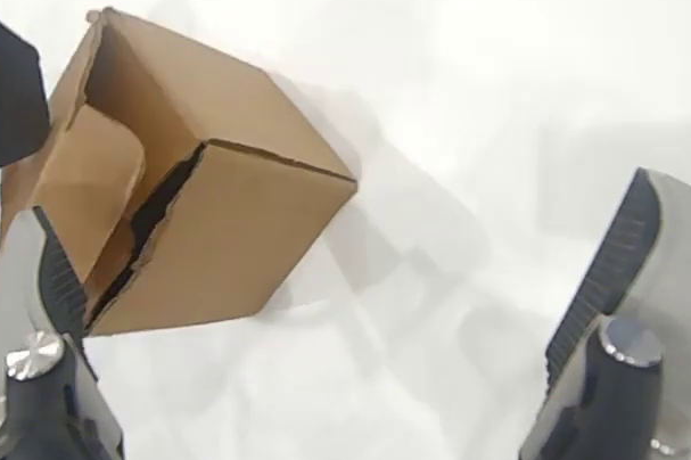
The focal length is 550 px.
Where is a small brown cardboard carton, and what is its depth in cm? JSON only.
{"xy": [184, 187], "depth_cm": 15.6}
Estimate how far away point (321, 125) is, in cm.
22.4
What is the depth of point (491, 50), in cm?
18.8
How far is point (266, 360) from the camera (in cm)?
22.5
